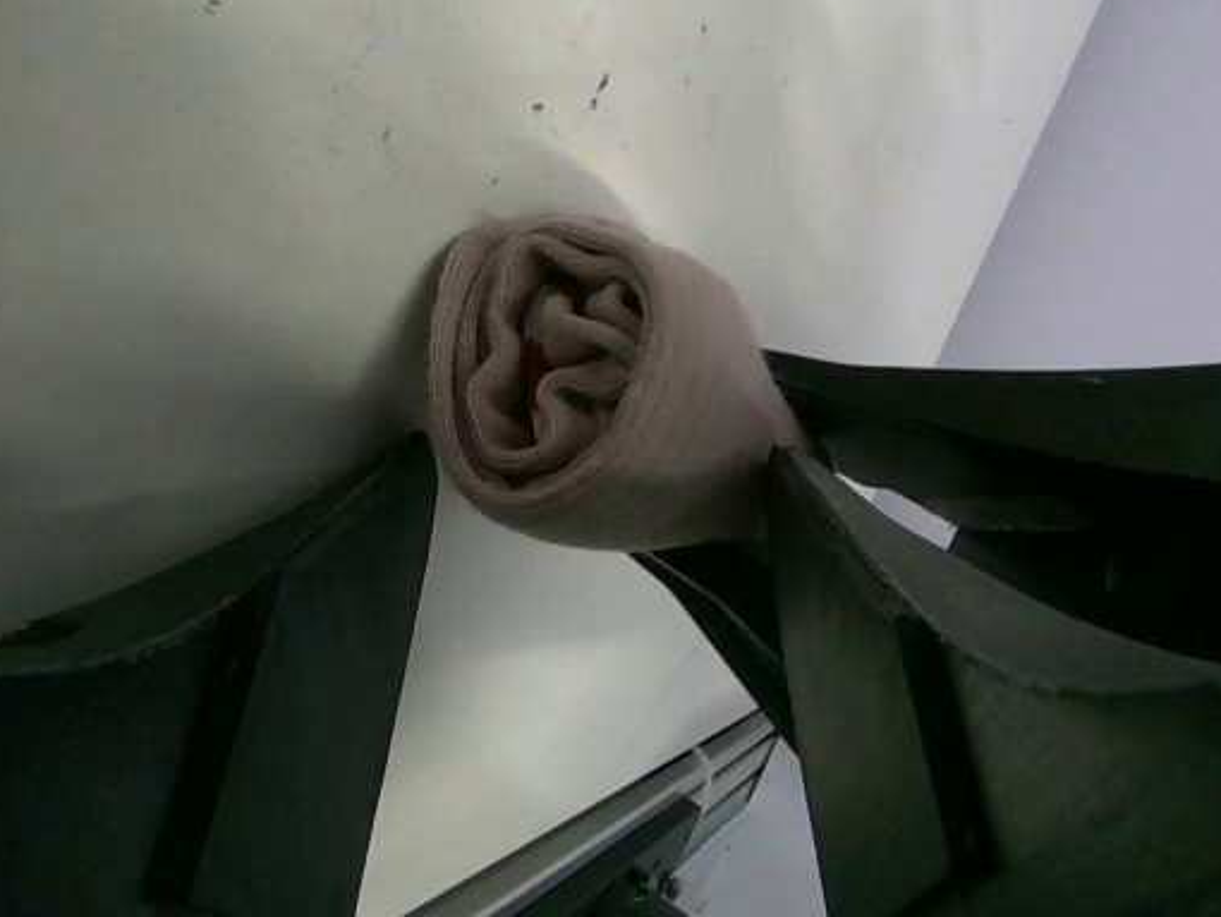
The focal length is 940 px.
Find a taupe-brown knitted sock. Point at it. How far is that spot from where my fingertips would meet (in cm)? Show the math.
Where the fingertips would meet: pixel (593, 460), depth ≈ 14.9 cm
Taupe-brown knitted sock: pixel (611, 415), depth ≈ 12.9 cm
Ahead = object depth − fingertip depth = 12.9 − 14.9 = -2.0 cm
Right of the fingertips ≈ 0.3 cm
Down from the fingertips ≈ -0.8 cm
Straight-line distance = √(ahead² + right² + down²) = √((-2.0)² + 0.3² + (-0.8)²) = 2.2 cm
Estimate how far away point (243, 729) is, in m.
0.080
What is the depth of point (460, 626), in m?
0.187
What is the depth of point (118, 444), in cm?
10.3
